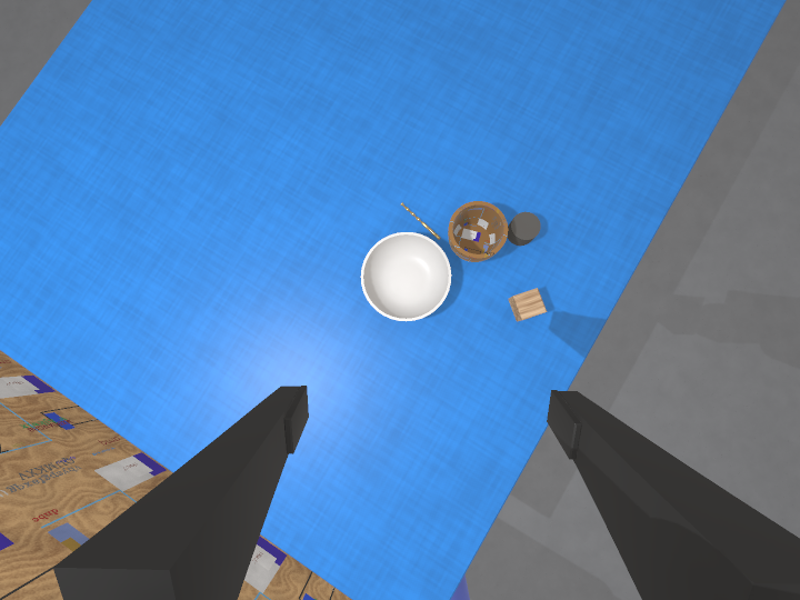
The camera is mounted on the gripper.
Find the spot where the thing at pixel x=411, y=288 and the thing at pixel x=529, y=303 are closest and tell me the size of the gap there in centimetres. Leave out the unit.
6.9
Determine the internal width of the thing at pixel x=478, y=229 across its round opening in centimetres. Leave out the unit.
5.4
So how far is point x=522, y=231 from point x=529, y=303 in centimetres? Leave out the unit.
8.1
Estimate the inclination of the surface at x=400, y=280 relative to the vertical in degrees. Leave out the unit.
90
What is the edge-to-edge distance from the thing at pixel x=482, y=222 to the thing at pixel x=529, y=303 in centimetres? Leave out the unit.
4.8
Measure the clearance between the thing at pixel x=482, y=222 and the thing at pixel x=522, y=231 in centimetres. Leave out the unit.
1.0
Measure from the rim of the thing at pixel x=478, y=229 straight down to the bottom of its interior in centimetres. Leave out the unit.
4.4
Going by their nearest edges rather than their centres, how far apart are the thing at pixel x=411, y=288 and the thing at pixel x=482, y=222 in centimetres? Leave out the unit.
1.0
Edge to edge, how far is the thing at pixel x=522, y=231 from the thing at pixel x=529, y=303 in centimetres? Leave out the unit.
5.4
